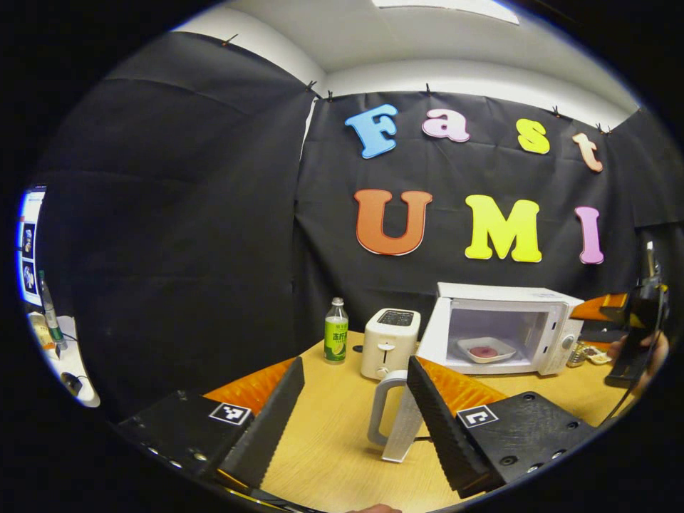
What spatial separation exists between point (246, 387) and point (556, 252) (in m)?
1.06

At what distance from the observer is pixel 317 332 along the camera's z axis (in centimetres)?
99.7

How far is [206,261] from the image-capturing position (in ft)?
2.23

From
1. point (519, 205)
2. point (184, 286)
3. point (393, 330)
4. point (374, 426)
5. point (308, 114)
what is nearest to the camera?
point (374, 426)

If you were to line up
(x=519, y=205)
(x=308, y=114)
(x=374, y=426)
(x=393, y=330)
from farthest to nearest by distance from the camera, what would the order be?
(x=308, y=114) → (x=519, y=205) → (x=393, y=330) → (x=374, y=426)

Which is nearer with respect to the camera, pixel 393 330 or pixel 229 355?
pixel 393 330

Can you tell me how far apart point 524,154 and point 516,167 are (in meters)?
0.12

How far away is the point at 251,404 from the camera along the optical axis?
79 mm

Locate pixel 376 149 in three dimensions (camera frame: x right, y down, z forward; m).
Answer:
(0.146, -0.556, 0.924)

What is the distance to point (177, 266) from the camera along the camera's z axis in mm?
593

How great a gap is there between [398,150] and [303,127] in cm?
50.1

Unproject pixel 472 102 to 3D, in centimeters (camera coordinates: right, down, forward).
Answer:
(62.7, -90.3, 75.3)

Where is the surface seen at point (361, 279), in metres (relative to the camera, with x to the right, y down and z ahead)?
(0.078, 0.106, 0.911)

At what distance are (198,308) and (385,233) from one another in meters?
0.77

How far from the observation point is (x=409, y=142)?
87.3 centimetres

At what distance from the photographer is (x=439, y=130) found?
824 mm

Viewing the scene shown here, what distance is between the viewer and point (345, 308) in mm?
938

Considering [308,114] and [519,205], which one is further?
[308,114]

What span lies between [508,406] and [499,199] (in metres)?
0.95

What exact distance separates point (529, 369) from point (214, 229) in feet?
3.54

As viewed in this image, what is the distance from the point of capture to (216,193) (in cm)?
68.9

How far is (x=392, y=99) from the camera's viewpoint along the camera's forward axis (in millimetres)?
898
